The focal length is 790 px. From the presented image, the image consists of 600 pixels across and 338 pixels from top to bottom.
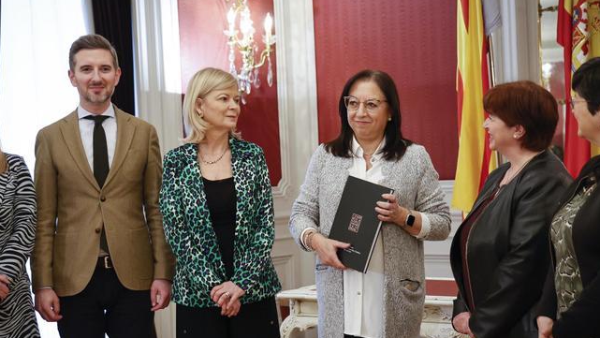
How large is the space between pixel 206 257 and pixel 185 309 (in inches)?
7.8

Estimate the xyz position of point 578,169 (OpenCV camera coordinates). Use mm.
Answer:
(1602, 5, 4554)

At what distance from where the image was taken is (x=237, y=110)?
270 cm

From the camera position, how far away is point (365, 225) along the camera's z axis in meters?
2.59

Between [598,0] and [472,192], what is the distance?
134cm

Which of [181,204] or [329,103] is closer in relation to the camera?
[181,204]

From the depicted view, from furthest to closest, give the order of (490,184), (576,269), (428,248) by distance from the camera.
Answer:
1. (428,248)
2. (490,184)
3. (576,269)

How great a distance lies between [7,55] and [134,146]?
83.5 inches

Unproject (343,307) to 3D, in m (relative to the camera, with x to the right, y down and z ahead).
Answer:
(0.15, 0.46, 2.64)

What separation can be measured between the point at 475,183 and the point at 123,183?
8.70ft

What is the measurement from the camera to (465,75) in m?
4.89

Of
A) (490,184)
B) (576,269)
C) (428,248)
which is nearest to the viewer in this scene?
(576,269)

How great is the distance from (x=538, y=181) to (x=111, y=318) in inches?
59.2

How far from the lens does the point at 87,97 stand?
2808 millimetres

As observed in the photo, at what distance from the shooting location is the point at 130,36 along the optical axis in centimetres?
513

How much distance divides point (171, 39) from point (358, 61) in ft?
4.45

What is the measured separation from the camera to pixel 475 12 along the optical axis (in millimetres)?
4890

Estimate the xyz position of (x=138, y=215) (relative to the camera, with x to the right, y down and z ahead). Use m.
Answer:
(-0.58, 0.17, 2.82)

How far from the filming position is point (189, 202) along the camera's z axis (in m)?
2.60

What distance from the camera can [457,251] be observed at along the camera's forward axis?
2471 mm

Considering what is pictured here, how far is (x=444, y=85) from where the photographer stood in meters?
5.38

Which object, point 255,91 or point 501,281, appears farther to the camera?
point 255,91
